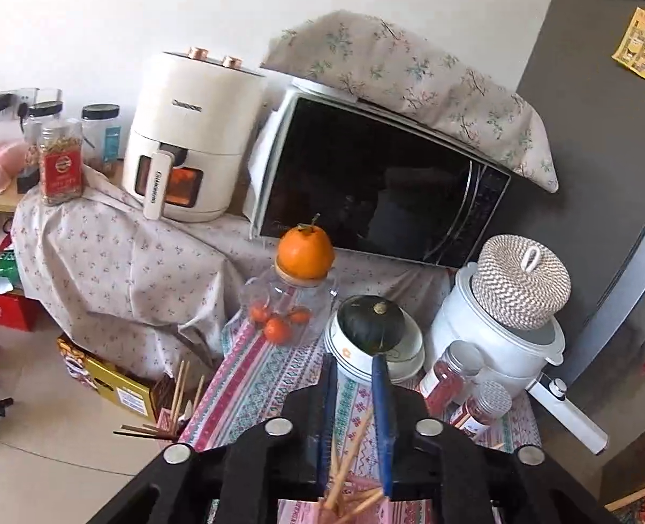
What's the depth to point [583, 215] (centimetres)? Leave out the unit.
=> 57.5
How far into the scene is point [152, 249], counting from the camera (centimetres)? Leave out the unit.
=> 54.7
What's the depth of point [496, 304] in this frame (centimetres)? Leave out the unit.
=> 43.9
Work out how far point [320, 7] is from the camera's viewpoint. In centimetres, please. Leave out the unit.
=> 63.3
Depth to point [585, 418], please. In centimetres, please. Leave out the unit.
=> 41.0
